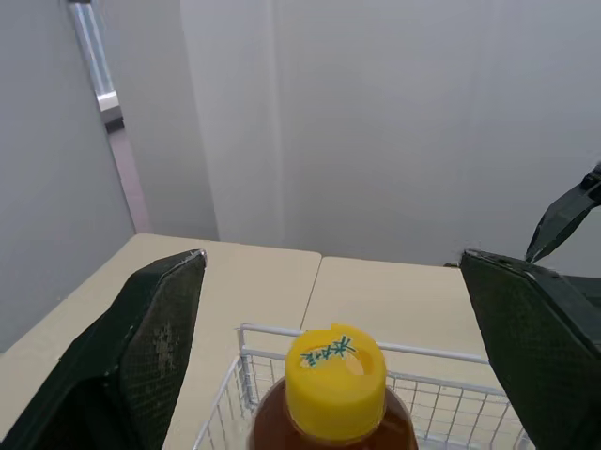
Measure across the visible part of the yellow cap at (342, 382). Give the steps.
Physical span ~ 2.6 cm
Opposite edges: (285, 382), (384, 382)
Span in the image = 384 - 285 = 99 px
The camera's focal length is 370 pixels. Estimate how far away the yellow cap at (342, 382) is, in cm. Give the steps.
Depth = focal length * physical span / span in the image = 370 * 2.6 / 99 = 9.7 cm
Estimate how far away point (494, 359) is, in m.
0.085
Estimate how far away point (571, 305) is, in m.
0.065
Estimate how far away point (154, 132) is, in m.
0.770
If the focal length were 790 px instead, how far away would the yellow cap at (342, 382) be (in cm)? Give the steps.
Depth = focal length * physical span / span in the image = 790 * 2.6 / 99 = 20.7 cm
